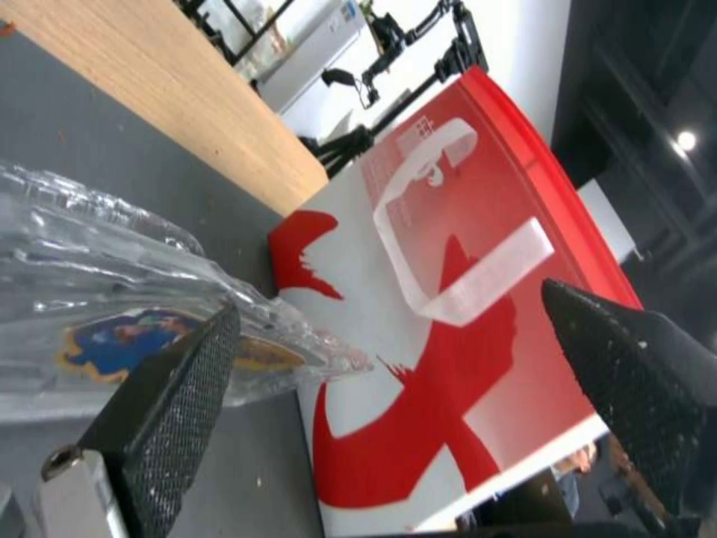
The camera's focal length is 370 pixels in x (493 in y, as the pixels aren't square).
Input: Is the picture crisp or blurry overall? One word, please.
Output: Blurry
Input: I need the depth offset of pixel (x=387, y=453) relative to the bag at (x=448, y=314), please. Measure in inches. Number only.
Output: 1.6
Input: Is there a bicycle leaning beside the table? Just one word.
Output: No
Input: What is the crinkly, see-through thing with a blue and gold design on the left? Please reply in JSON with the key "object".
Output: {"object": "clear plastic packaging"}
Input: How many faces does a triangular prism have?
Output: Five faces
